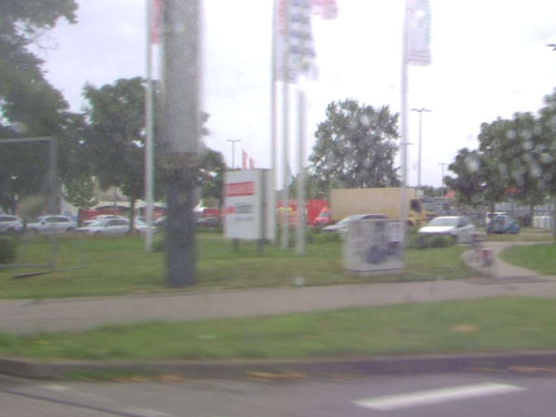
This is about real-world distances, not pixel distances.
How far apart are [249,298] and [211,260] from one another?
4.85m

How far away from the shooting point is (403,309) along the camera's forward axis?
9.10m

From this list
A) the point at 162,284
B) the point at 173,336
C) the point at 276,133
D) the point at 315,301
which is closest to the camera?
the point at 173,336

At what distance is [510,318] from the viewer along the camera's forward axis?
7.79 meters

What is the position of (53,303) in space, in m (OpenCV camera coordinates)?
(-3.58, 1.51, 11.62)

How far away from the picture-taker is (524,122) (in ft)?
88.7

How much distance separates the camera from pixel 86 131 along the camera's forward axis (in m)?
35.8

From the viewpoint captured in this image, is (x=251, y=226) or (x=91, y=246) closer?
(x=251, y=226)

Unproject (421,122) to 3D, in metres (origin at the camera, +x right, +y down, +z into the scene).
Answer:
(15.04, -8.81, 66.50)

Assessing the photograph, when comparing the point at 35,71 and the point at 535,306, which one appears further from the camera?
the point at 35,71

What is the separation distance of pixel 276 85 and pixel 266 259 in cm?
1331

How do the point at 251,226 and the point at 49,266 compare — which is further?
the point at 251,226

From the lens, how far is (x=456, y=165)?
43630 mm

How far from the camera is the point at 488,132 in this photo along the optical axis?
41.1m

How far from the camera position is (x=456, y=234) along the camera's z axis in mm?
28922

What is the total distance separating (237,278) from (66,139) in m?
26.2

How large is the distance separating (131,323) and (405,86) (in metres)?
17.7

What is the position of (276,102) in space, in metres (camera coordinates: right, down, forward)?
(0.04, -4.31, 27.92)

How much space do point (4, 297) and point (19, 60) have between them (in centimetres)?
3157

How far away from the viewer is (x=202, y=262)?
15.9 metres

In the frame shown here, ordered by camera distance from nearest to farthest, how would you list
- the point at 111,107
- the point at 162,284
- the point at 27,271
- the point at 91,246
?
1. the point at 162,284
2. the point at 27,271
3. the point at 91,246
4. the point at 111,107

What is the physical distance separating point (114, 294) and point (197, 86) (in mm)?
3938

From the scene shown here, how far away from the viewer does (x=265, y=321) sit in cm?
868
